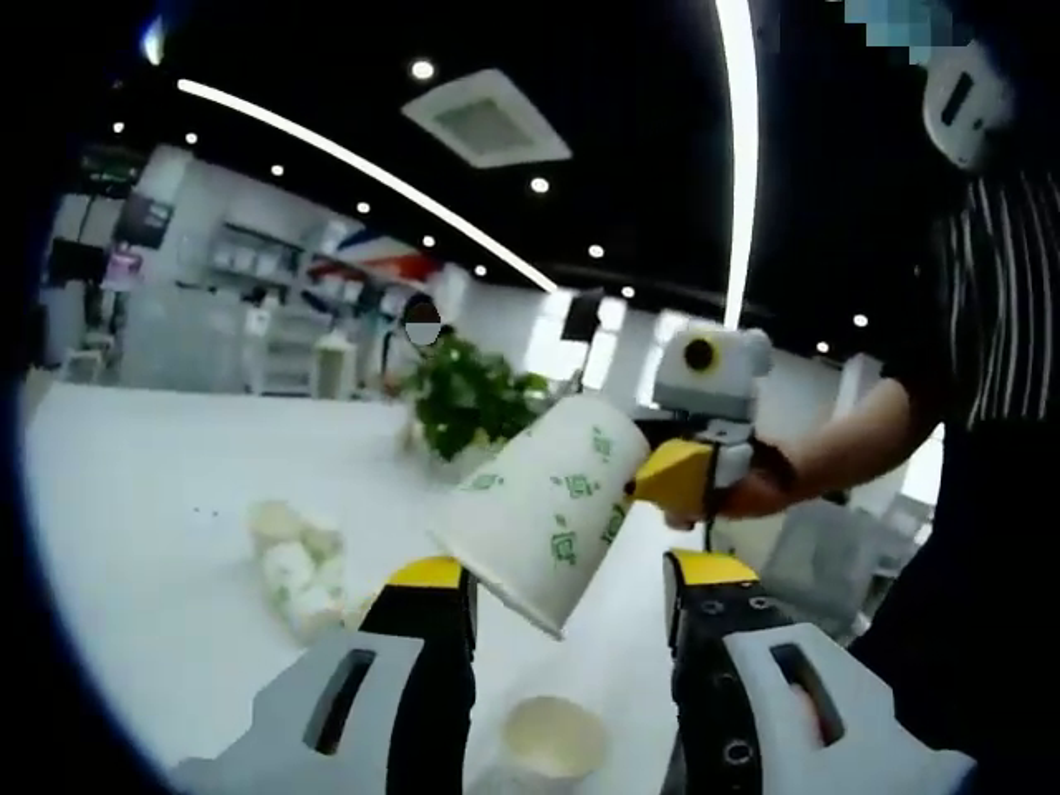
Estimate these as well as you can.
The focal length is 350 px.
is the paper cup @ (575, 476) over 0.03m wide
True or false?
true

